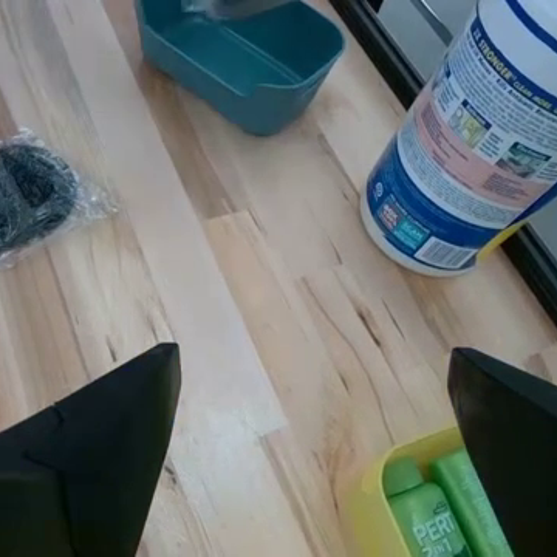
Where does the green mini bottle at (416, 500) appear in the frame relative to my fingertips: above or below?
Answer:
In the frame, the green mini bottle at (416, 500) is below the fingertips.
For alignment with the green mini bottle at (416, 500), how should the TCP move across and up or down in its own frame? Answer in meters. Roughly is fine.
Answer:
Move the gripper 0.07 meters right and 0.15 meters down.
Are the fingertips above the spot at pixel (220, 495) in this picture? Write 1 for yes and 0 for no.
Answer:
1.
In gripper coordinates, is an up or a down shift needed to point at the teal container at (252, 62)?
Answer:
To aim directly at the teal container at (252, 62), the end effector must shift, in its own frame, up.
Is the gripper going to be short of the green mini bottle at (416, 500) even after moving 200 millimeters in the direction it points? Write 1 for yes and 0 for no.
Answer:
0
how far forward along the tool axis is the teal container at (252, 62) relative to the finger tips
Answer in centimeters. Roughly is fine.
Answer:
That'd be 38 centimeters.
